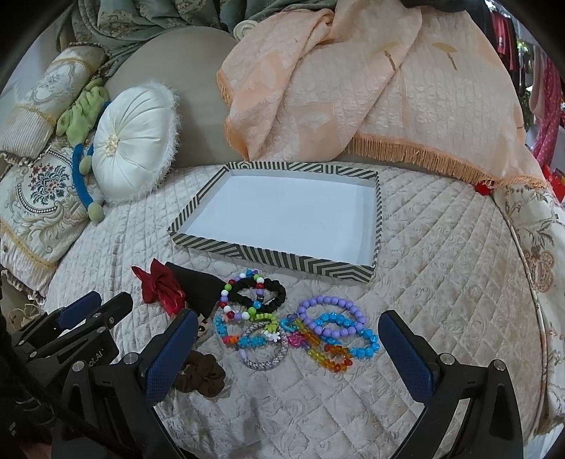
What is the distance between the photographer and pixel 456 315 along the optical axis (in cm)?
20.7

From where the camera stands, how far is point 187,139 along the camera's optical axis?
559 mm

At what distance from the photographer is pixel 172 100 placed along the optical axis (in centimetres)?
43.8

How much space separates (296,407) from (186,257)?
277mm

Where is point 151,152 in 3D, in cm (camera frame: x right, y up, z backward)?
(-34.4, 25.3, -44.7)

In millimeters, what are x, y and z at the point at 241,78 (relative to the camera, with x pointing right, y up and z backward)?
(-106, 420, -404)

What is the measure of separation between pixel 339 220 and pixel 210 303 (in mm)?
230

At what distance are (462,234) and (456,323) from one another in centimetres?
17.6

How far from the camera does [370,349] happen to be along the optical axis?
0.648 feet

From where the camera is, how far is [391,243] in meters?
0.301

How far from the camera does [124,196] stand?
0.495 m

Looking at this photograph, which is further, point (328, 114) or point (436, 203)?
point (328, 114)

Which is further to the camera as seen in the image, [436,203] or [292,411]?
[436,203]

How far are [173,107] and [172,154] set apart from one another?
146mm

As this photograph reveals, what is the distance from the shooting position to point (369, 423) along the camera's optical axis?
0.151 metres

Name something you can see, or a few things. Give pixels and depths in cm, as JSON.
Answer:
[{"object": "peach fringed blanket", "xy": [353, 78], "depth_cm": 32.9}, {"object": "brown scrunchie", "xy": [203, 376], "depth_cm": 18.4}, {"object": "round white cushion", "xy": [132, 145], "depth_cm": 42.8}, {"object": "white floor", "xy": [294, 212], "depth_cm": 36.7}, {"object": "red bow", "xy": [161, 286], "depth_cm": 24.1}]

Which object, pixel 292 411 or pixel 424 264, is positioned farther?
pixel 424 264

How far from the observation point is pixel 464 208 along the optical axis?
0.328 metres
